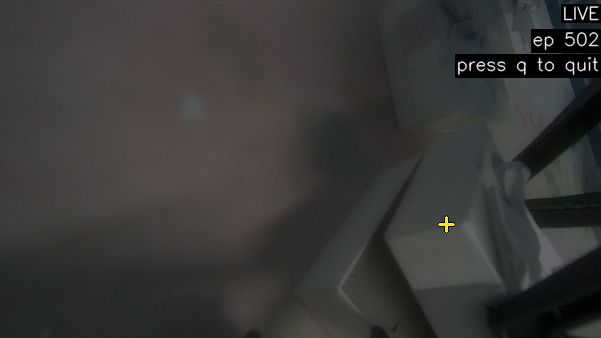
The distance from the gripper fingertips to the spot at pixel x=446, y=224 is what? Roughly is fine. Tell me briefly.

The straight-line distance between the gripper tips and the spot at pixel x=446, y=224 is 5 cm.

